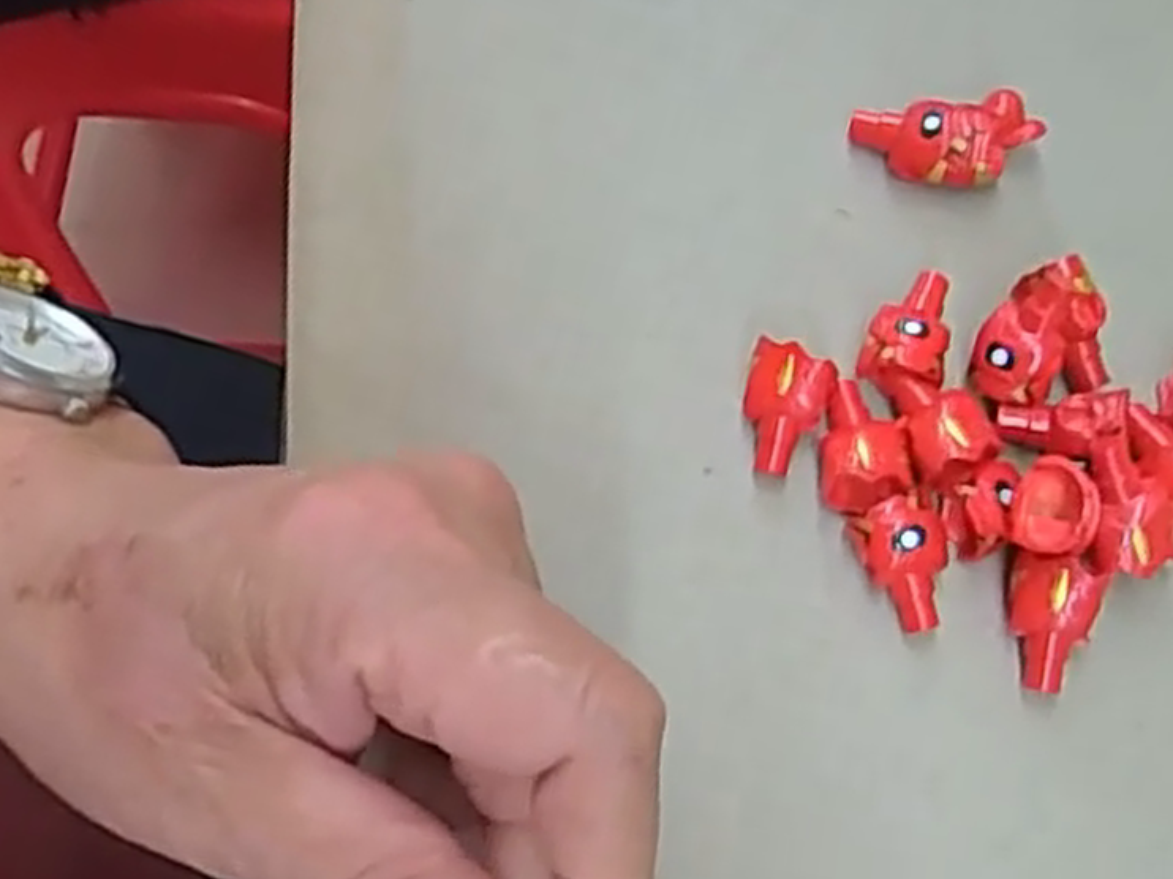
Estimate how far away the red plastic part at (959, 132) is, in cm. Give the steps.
Edges: (855, 147), (1042, 119)
Real size: about 3.9 cm
Size in the image = sqrt((1042 - 855)^2 + (147 - 119)^2) = 189 px
Focal length: about 1260 px
Depth = focal length * real size / size in the image = 1260 * 3.9 / 189 = 26.0 cm
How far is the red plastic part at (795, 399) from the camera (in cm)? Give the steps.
Edges: (799, 343), (766, 477)
Real size: about 2.7 cm
Size in the image = sqrt((799 - 766)^2 + (477 - 343)^2) = 138 px
Depth = focal length * real size / size in the image = 1260 * 2.7 / 138 = 24.7 cm
